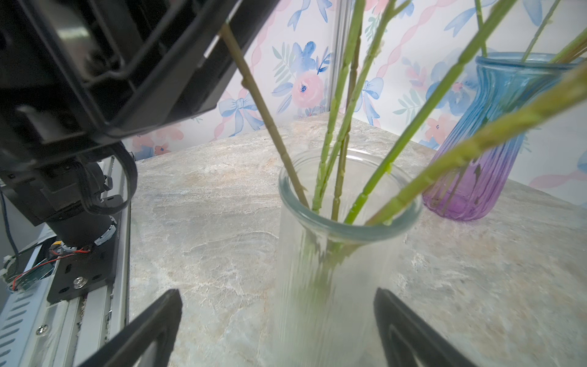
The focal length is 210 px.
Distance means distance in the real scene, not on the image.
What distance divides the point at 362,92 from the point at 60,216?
2.672ft

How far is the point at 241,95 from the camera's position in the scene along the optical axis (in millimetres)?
659

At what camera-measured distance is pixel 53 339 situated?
230 mm

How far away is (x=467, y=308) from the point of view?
0.794 feet

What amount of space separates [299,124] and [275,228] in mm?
450

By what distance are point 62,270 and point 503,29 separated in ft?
2.81

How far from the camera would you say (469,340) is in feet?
0.71

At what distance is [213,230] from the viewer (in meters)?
0.35

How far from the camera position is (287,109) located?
769mm

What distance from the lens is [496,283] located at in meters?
0.26

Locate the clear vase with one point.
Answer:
[349,227]

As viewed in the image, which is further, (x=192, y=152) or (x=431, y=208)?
(x=192, y=152)

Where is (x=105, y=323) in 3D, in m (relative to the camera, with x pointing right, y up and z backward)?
(-0.205, -0.157, -0.245)

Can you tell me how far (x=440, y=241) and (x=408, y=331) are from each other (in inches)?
12.67

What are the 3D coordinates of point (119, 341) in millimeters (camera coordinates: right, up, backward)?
(-49, -46, -65)

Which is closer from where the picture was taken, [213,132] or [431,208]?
[431,208]

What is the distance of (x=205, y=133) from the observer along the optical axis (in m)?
0.66

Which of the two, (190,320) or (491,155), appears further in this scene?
(491,155)
